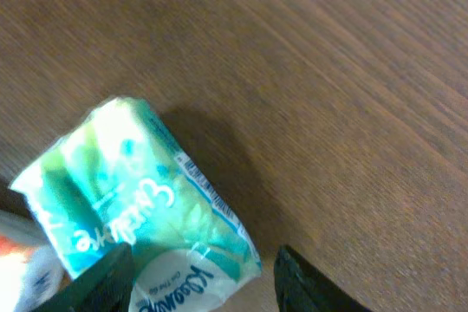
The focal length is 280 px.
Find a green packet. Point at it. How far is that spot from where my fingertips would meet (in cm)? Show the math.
Where the fingertips would meet: pixel (202, 258), depth ≈ 9.5 cm
Green packet: pixel (115, 187), depth ≈ 8.9 cm
Forward = object depth - fingertip depth = 8.9 - 9.5 = -0.6 cm
Right of the fingertips ≈ -2.8 cm
Down from the fingertips ≈ -2.4 cm
Distance = √(forward² + right² + down²) = √((-0.6)² + (-2.8)² + (-2.4)²) = 3.7 cm
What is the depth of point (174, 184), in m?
0.088
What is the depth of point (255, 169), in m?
0.117
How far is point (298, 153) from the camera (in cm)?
11.8
